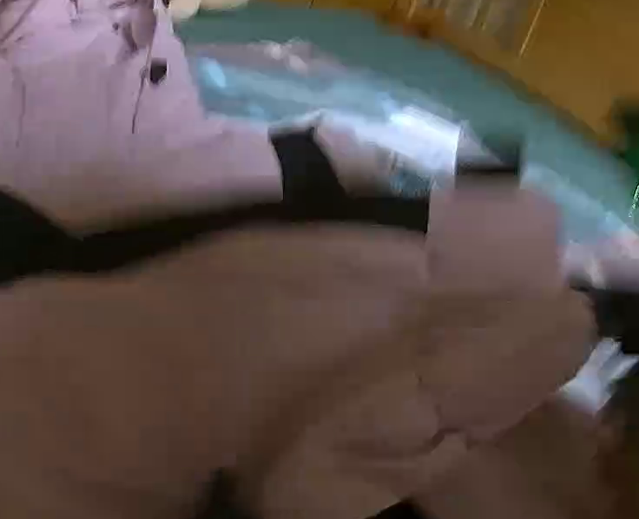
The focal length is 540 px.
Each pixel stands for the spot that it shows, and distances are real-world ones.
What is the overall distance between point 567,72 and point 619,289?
1185mm

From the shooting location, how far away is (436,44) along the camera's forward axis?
4.523ft

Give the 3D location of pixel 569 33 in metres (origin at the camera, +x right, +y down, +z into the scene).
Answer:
(0.610, -0.575, 1.125)

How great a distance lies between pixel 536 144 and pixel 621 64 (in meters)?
0.47

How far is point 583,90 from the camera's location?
1.12 m

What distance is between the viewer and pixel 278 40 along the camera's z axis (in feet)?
2.91

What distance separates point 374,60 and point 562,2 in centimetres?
59.1

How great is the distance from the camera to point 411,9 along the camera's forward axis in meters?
1.48

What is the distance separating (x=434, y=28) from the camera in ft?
4.76

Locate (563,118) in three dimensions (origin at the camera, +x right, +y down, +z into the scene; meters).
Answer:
(0.596, -0.363, 1.183)

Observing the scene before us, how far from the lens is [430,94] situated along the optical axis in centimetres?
86.3

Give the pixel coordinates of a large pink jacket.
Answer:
[16,365]

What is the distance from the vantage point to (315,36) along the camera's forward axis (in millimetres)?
992

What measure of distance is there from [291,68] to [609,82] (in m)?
0.82

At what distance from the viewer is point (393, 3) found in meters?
1.48
